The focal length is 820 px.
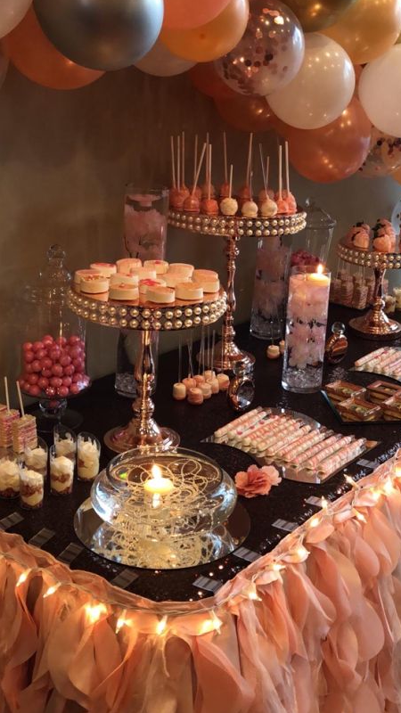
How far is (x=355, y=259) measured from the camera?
2.47 m

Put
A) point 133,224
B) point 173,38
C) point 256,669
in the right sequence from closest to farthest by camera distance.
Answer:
point 256,669, point 173,38, point 133,224

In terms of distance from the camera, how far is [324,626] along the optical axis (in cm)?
138

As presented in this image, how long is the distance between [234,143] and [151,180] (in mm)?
367

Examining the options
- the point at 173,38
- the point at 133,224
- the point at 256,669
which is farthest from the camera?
the point at 133,224

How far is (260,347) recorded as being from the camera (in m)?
2.37

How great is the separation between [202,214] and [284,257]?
49cm

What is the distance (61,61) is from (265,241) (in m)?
1.03

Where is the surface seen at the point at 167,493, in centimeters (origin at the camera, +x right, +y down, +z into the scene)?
(-5, 23, 138)

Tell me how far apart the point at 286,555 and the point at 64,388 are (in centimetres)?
58

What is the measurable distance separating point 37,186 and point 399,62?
931 mm

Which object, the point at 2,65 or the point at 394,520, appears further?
the point at 394,520

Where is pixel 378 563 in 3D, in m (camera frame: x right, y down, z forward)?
(0.33, 0.38, 1.52)

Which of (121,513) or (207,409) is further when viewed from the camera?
(207,409)

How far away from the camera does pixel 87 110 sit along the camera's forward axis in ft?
6.13

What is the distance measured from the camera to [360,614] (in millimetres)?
1480

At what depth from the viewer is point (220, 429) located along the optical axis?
5.87 feet

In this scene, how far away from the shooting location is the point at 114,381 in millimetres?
2035

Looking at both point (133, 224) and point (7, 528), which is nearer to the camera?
point (7, 528)

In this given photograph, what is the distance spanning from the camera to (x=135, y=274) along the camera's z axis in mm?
1599

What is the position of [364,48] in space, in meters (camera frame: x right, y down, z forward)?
(0.40, -0.75, 1.97)

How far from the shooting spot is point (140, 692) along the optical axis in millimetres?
1181

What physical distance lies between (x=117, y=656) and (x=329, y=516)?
48cm
